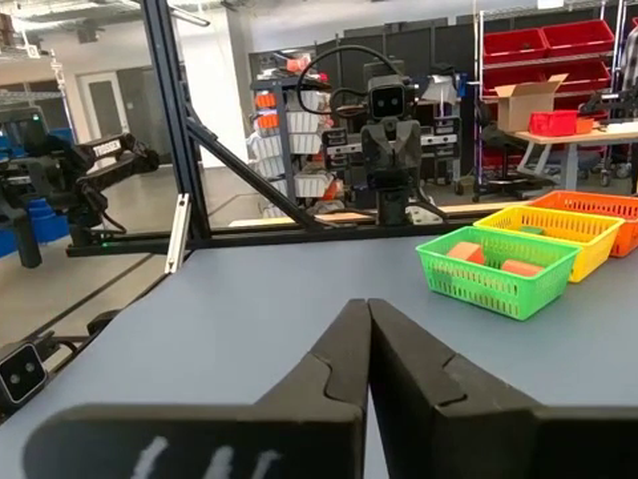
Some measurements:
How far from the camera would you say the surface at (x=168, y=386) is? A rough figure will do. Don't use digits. Fifteen inches.
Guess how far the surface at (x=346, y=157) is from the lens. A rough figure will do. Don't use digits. Twenty-six inches.
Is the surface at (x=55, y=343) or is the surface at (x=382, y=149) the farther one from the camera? The surface at (x=382, y=149).
